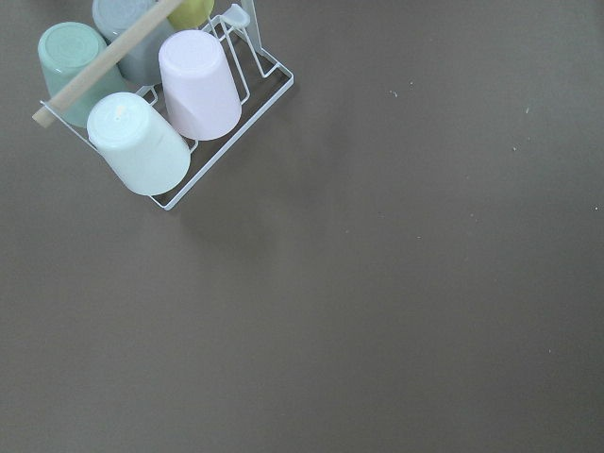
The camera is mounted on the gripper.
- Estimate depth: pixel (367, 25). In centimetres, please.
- Somewhere near 57.2 cm.
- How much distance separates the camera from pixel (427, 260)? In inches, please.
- 20.1 in, roughly.
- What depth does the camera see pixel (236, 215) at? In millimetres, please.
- Approximately 524 mm.
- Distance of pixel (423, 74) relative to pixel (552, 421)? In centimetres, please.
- It comes to 43.1 cm.
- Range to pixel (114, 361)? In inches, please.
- It's about 19.3 in away.
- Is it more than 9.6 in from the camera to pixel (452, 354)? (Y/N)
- Y
